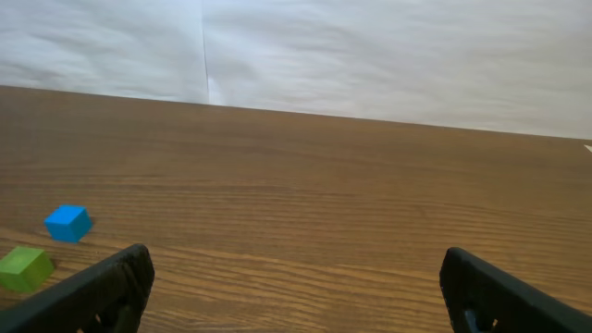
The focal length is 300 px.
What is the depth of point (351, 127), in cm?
59.0
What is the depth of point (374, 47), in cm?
54.8
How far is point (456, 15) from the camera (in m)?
0.51
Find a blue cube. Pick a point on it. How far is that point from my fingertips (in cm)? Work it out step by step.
Where the fingertips would meet: at (295, 262), depth ≈ 9.9 cm
Blue cube: at (67, 222), depth ≈ 30.0 cm
Forward = object depth - fingertip depth = 30.0 - 9.9 = 20.1 cm
Right of the fingertips ≈ -22.6 cm
Down from the fingertips ≈ 2.2 cm
Total distance = √(forward² + right² + down²) = √(20.1² + (-22.6)² + 2.2²) = 30.3 cm
